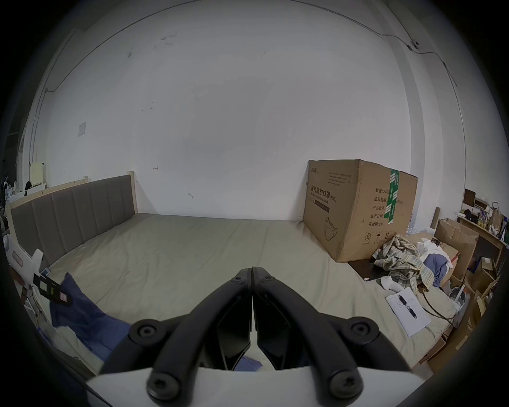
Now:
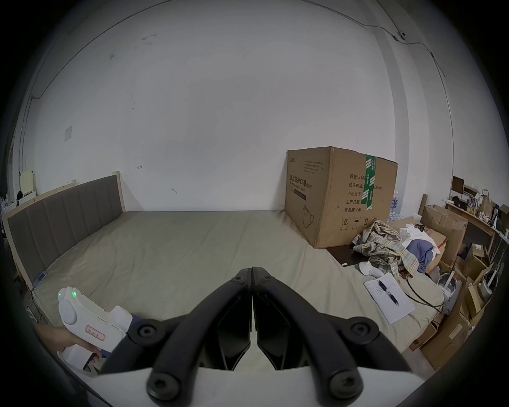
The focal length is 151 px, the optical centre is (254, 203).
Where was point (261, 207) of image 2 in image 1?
[280, 217]
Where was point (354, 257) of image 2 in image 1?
[374, 272]
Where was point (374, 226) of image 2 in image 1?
[394, 240]
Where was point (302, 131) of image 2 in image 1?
[324, 141]
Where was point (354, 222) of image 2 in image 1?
[376, 236]
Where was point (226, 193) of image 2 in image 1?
[245, 201]
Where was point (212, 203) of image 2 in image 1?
[229, 210]
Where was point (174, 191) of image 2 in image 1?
[190, 195]
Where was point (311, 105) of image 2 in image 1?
[332, 115]
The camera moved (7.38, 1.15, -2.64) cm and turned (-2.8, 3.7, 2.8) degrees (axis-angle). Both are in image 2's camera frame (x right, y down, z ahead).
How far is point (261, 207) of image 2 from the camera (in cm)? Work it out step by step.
In image 1: (280, 217)
Lens distortion: small
Without the rotation = (280, 217) rotated by (2.8, -3.7, -2.8) degrees = (270, 208)
Disparity in x = 270 - 261 = 9 px, too small to triangulate
Depth ~ 126.2 cm
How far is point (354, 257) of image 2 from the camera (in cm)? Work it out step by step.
In image 1: (374, 272)
Lens distortion: too large to triangulate
Depth ~ 60.1 cm
